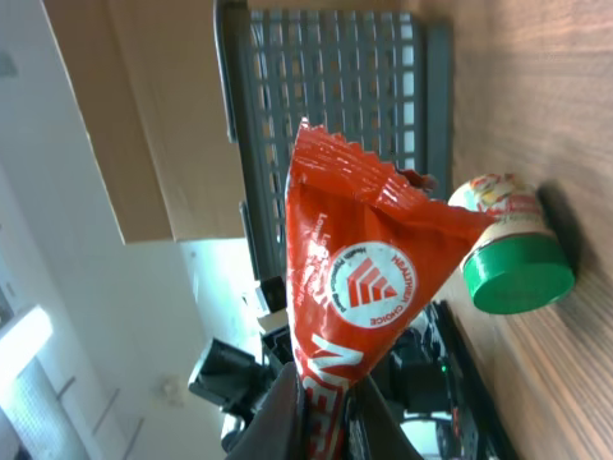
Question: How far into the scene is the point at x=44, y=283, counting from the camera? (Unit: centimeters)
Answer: Roughly 254.0 cm from the viewpoint.

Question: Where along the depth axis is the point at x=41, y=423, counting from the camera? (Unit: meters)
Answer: The camera is 2.272 m from the point at x=41, y=423.

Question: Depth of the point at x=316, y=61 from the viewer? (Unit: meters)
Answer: Maybe 0.496 m.

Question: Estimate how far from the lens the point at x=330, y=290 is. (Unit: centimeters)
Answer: Maybe 7.1 cm.

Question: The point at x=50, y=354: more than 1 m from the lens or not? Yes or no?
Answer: yes

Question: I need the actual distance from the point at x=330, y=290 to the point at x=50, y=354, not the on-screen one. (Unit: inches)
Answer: It comes to 114.1 in.

